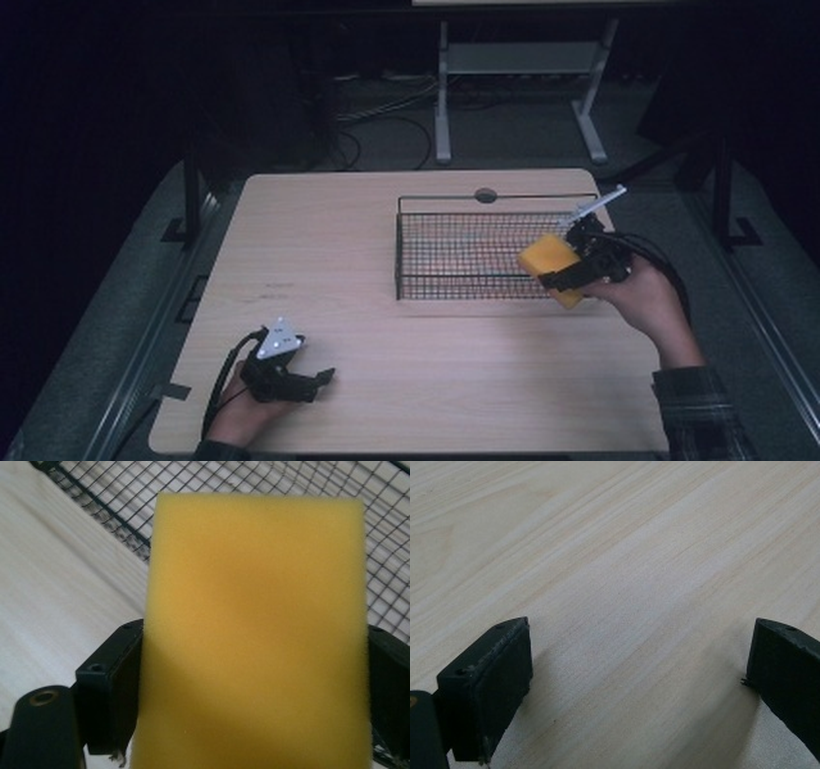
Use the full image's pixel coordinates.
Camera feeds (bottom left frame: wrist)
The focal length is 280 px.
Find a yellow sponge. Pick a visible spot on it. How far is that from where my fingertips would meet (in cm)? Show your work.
Where the fingertips would meet: at (242, 631), depth ≈ 11.2 cm
Yellow sponge: at (257, 629), depth ≈ 7.5 cm
Ahead = object depth − fingertip depth = 7.5 − 11.2 = -3.7 cm
Right of the fingertips ≈ 0.1 cm
Down from the fingertips ≈ -0.3 cm
Distance = √(ahead² + right² + down²) = √((-3.7)² + 0.1² + (-0.3)²) = 3.7 cm
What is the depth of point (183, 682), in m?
0.073
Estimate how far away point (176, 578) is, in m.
0.076
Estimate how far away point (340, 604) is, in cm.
7.5
